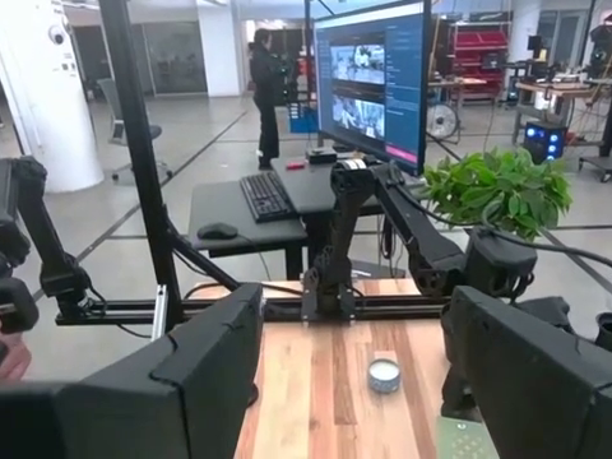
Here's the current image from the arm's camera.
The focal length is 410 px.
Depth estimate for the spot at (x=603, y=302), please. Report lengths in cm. 241.1 cm.
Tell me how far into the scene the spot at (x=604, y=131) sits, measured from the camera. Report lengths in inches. 172.6 in.
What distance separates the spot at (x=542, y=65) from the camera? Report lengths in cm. 495.3 cm.
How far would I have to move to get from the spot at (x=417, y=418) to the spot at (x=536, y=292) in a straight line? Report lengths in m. 2.217 m.
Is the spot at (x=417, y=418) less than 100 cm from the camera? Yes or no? Yes.
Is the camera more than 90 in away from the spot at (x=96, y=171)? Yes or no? Yes.
